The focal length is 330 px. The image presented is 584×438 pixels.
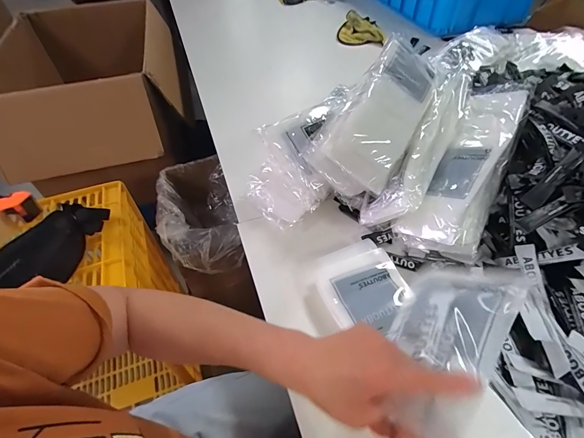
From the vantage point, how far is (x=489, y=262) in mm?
514

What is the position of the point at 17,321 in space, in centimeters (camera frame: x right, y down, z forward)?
(-19.3, 7.2, 22.9)

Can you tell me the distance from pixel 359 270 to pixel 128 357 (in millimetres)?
430

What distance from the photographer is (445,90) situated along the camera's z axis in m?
0.60

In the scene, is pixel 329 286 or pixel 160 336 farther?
pixel 329 286

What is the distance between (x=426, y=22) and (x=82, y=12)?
3.911 ft

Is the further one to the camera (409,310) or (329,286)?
(329,286)

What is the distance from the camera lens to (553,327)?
1.376 ft

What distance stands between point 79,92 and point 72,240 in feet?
1.45

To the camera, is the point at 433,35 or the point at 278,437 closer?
the point at 278,437

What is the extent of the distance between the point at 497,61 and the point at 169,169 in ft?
3.19

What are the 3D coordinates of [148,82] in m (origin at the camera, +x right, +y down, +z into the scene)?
(-0.389, -0.369, 0.880)

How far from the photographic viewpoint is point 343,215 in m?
0.61

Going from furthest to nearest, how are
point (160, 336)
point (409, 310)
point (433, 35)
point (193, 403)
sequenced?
point (433, 35) → point (193, 403) → point (409, 310) → point (160, 336)

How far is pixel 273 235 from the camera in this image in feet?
1.90

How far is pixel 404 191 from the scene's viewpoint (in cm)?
48.2

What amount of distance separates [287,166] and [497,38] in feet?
2.71

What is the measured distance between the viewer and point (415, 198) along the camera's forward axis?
0.48 metres

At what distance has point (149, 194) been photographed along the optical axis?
1.17m

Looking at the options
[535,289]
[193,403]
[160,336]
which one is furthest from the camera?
[193,403]

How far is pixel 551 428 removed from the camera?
38.6cm

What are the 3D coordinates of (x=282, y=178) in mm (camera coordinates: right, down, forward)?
(-18, -74, 585)

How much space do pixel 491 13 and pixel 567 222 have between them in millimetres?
1067
